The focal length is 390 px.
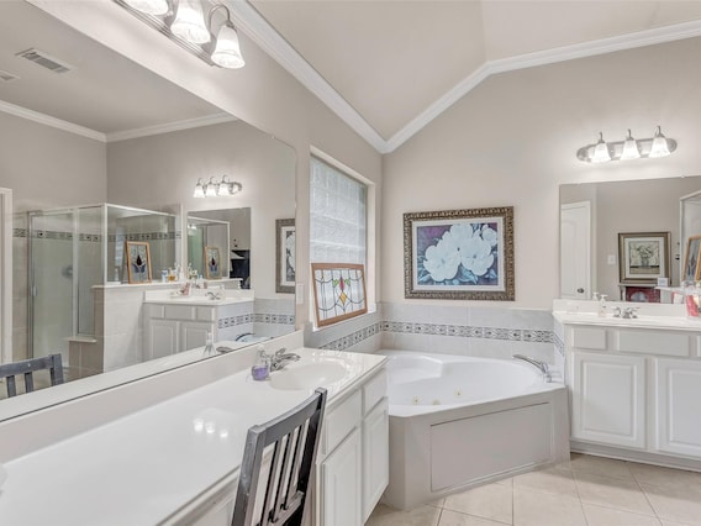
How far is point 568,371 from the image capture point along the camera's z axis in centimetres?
270

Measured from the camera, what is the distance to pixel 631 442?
2.55 m

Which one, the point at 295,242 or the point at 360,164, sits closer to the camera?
the point at 295,242

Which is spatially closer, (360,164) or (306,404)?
(306,404)

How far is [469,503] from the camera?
2.21 metres

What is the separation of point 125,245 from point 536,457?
2681 mm

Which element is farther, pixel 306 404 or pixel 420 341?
pixel 420 341

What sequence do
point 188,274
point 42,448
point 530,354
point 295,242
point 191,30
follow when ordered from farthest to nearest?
point 530,354 > point 295,242 > point 188,274 > point 191,30 > point 42,448

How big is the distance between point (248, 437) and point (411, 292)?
2868mm

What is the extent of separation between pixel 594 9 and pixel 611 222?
1526 millimetres

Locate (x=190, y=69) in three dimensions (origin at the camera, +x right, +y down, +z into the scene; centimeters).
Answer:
(-65, -79, 158)

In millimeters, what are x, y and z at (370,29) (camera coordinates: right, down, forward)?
(123, -1405, 2325)

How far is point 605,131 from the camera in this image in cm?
304

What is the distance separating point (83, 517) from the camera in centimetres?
75

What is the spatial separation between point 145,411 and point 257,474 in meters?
0.65

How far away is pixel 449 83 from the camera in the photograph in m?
3.29

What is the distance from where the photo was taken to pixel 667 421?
8.12 feet

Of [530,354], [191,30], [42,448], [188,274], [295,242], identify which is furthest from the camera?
[530,354]

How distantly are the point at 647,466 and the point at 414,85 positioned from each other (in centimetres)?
318

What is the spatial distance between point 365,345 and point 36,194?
102 inches

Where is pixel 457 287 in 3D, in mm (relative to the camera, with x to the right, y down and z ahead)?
(962, 216, 3477)

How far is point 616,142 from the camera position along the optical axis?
9.83 ft

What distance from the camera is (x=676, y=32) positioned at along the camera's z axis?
2847 mm
